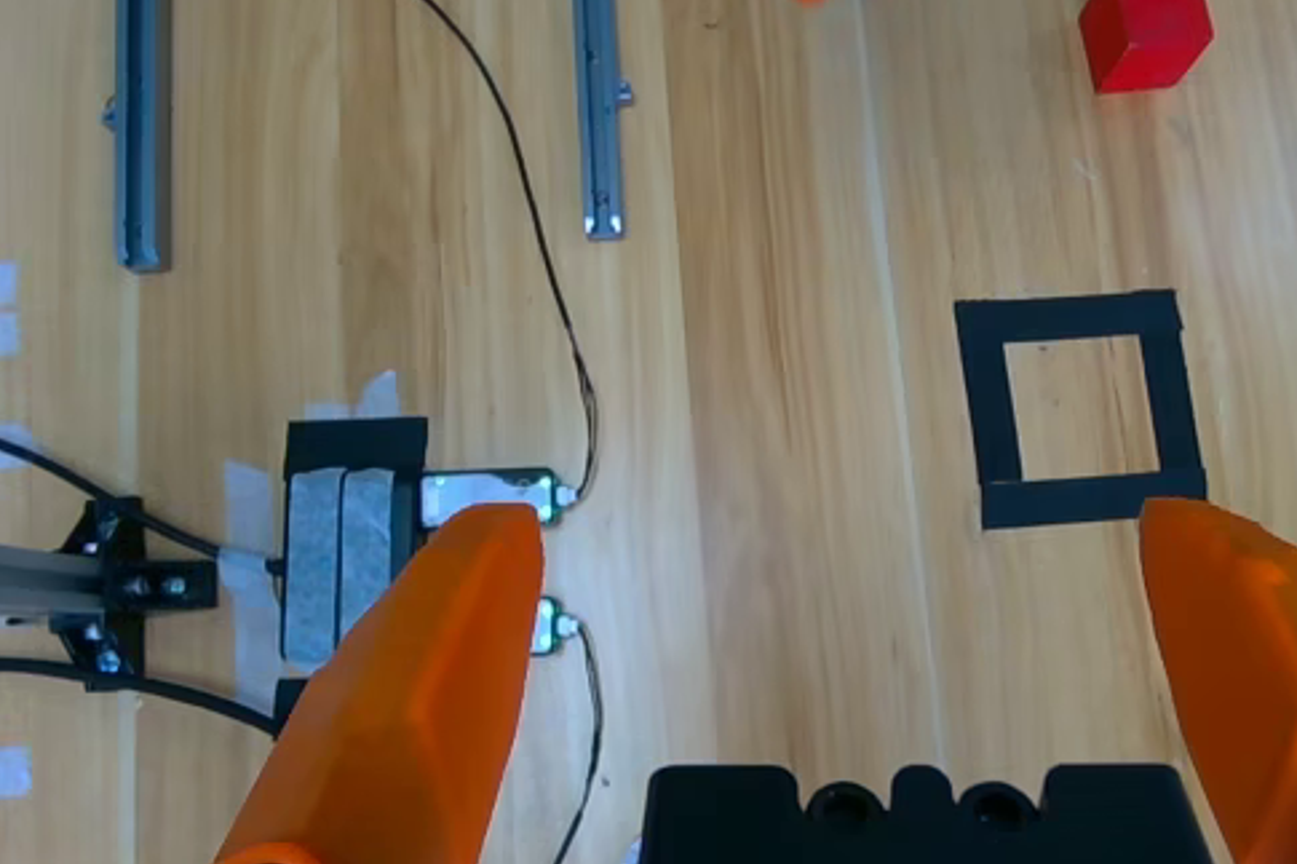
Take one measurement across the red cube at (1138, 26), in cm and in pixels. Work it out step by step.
Real size: about 5.7 cm
Edge pixels: (1081, 34), (1211, 16)
Apparent size = sqrt((1211 - 1081)^2 + (34 - 16)^2) = 131 px
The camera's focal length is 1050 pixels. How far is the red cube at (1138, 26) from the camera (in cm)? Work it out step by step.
Depth = focal length * real size / apparent size = 1050 * 5.7 / 131 = 45.7 cm
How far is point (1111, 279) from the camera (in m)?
0.473
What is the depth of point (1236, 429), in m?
0.467
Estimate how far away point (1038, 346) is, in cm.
46.4
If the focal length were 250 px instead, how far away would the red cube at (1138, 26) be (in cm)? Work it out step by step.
Depth = focal length * real size / apparent size = 250 * 5.7 / 131 = 10.9 cm
